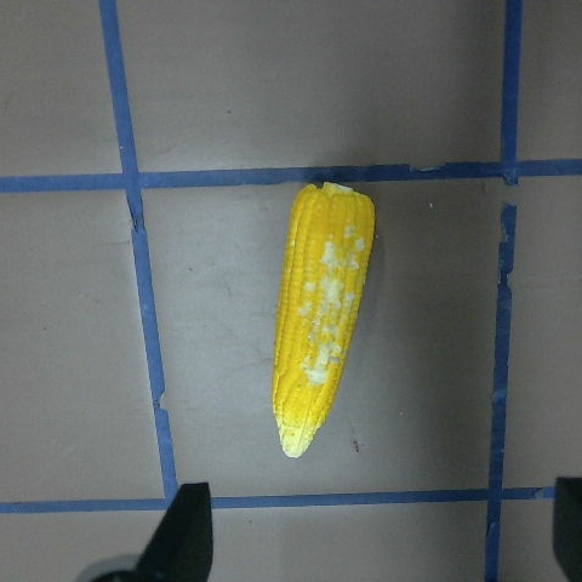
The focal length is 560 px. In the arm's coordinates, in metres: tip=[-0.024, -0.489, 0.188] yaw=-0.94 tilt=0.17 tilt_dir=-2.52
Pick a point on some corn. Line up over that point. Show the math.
Corn: at (332, 217)
Where the gripper would land: (356, 312)
Offset right in the picture ~ -0.012 m
Offset up in the picture ~ 0.056 m
Picture right, in the arm's axes = (cos(yaw), sin(yaw)) = (cos(-0.94), sin(-0.94)) = (0.590, -0.808)
Picture up, in the arm's axes = (-sin(yaw), cos(yaw)) = (0.808, 0.590)
Move = offset right * picture right + offset up * picture up = -0.012 * (0.590, -0.808) + 0.056 * (0.808, 0.590) = (0.038, 0.043) m
Goal = tip + move = (-0.024, -0.489) + (0.038, 0.043) = (0.014, -0.446) m
Distance to move = sqrt(0.038**2 + 0.043**2) = 0.057 m
Lined up to begin with (within 0.02 m)? 0.057 >= 0.02, so no
